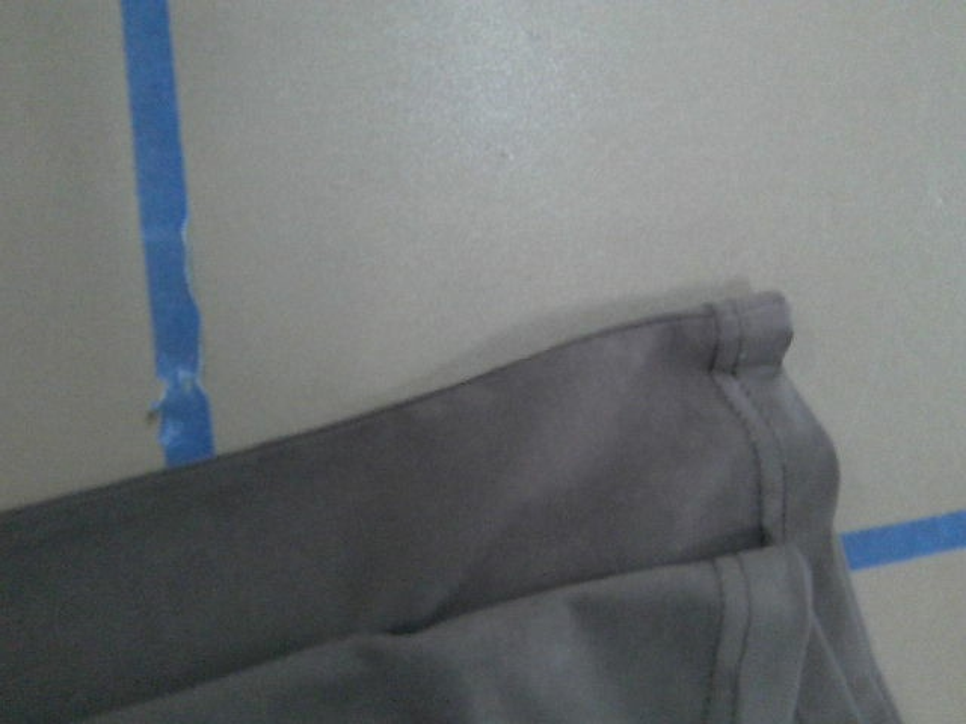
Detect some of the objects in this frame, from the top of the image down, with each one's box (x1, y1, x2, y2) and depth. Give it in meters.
1. blue tape strip: [121, 0, 214, 465]; 0.147 m
2. gray fabric garment: [0, 294, 898, 724]; 0.166 m
3. blue tape strip: [842, 510, 966, 570]; 0.182 m

